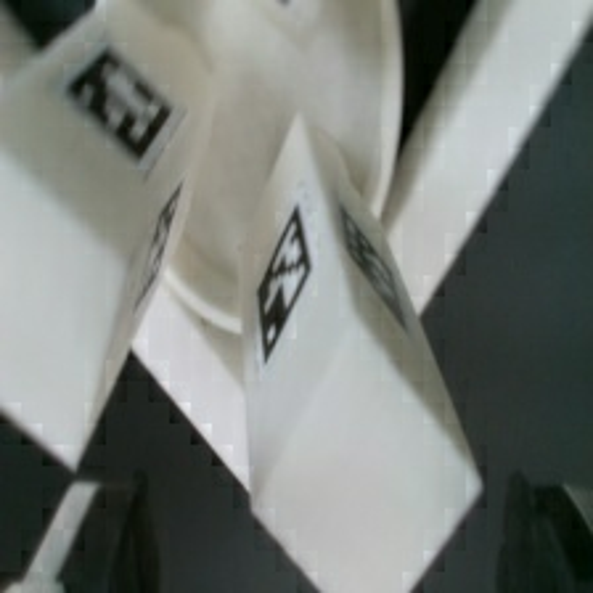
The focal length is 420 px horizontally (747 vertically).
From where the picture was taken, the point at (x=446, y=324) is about 18.5 centimetres away.
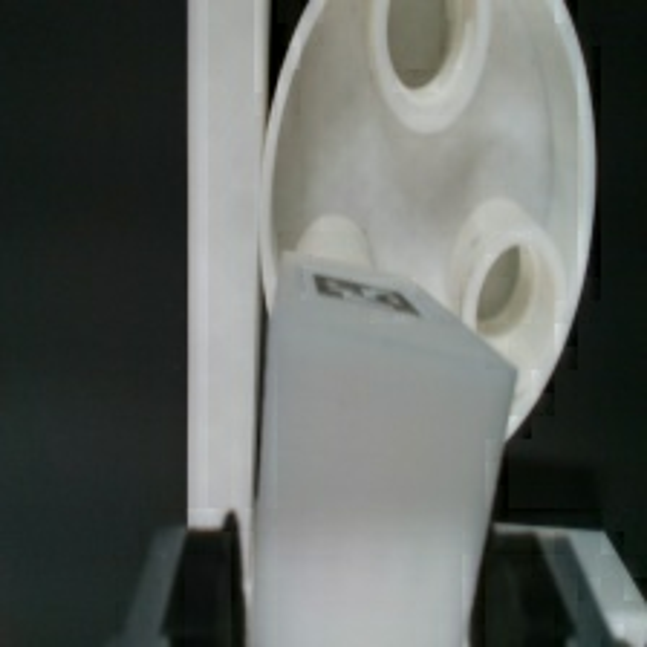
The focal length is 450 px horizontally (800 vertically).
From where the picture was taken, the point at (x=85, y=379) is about 17.0 centimetres away.
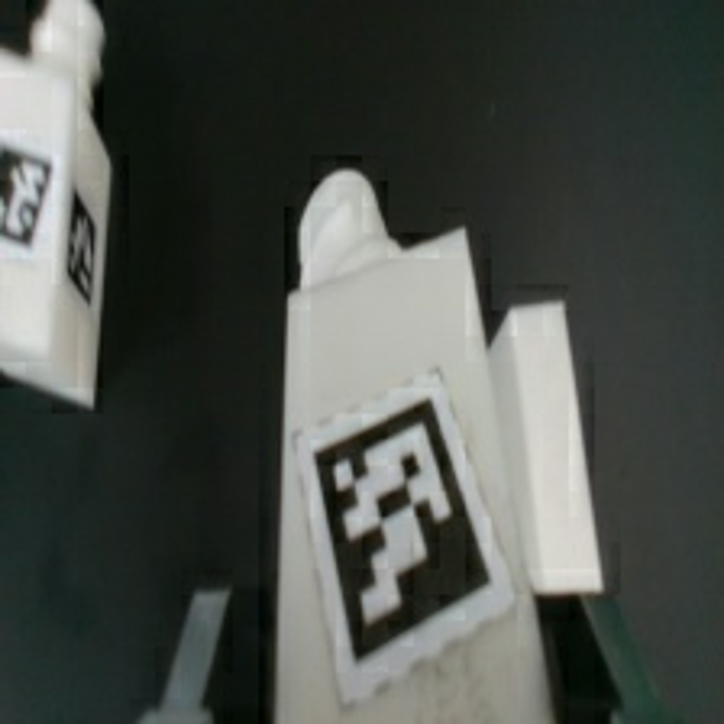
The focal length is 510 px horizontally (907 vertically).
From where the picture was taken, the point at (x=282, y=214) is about 22.6 centimetres away.
